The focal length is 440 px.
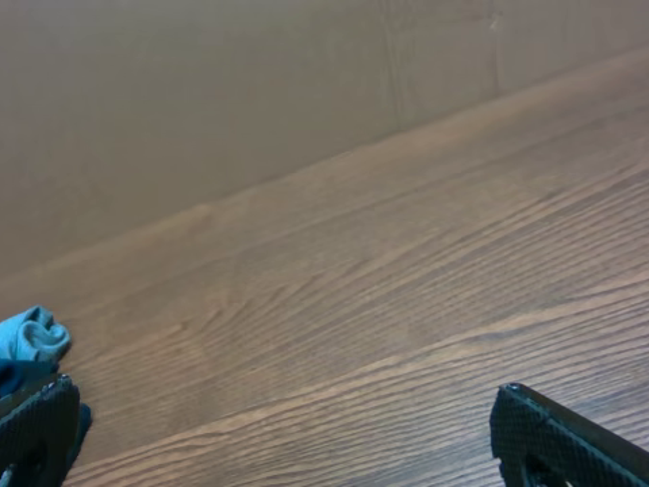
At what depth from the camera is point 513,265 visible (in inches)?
13.96

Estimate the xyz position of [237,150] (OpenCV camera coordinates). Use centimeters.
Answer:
(-12.0, -12.6, 59.3)

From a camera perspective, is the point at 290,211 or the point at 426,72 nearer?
the point at 290,211

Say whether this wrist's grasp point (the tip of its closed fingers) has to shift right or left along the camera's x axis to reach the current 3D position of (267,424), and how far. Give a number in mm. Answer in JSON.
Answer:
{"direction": "left", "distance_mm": 30}

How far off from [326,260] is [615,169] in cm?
27.9

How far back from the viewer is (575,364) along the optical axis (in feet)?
0.894

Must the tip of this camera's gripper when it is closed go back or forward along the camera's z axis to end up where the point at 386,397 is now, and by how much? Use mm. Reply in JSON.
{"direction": "forward", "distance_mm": 191}

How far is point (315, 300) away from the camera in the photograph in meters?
0.381

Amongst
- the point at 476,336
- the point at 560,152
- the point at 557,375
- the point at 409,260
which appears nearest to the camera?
the point at 557,375

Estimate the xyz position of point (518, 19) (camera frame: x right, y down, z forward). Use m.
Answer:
(0.254, -0.294, 0.596)

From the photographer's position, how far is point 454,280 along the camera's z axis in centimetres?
35.7

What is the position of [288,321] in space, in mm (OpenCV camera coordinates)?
(-31, 65, 368)

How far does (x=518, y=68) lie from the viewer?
628mm

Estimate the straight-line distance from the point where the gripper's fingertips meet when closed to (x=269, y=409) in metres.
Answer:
0.221

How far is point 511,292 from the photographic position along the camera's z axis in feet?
1.087

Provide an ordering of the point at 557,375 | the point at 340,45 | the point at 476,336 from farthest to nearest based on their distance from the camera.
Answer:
the point at 340,45 > the point at 476,336 > the point at 557,375

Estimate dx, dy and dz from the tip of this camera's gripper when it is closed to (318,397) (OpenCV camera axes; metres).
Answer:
(0.004, 0.070, 0.203)

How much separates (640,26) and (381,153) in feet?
1.331

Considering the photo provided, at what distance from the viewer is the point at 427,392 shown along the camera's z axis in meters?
0.280

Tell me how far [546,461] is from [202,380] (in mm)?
296

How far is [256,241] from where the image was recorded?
489 millimetres

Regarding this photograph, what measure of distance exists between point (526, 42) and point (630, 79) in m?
0.133

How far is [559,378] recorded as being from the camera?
26.8 cm

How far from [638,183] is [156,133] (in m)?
0.522

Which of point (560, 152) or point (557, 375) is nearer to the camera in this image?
point (557, 375)

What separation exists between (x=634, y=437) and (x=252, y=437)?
21.2 cm
